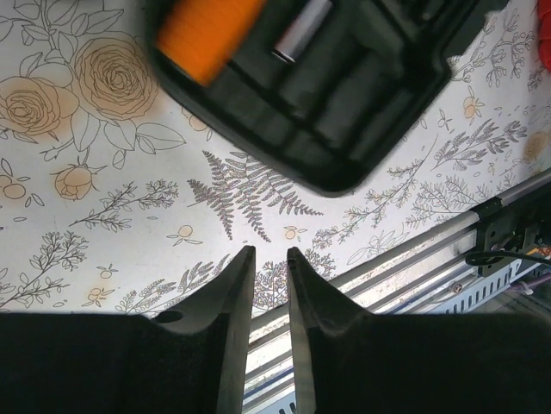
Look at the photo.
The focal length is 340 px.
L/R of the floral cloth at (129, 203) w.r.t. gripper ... left
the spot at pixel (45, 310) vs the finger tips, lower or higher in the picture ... lower
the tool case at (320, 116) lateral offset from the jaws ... 2.8 cm right
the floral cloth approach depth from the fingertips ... 4.2 cm
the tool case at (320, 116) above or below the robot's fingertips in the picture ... above
